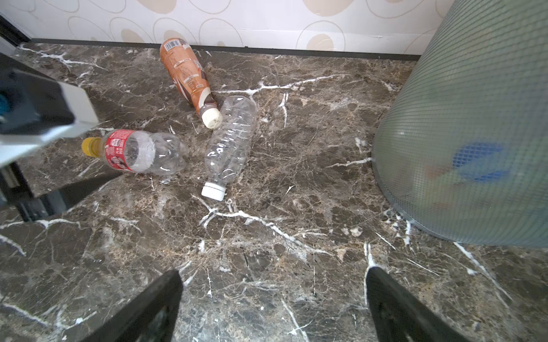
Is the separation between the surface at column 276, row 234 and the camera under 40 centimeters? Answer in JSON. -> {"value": true}
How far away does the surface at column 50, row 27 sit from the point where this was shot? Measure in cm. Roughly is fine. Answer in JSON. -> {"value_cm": 47}
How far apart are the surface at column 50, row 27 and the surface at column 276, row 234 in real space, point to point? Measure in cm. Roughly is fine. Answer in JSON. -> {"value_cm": 72}
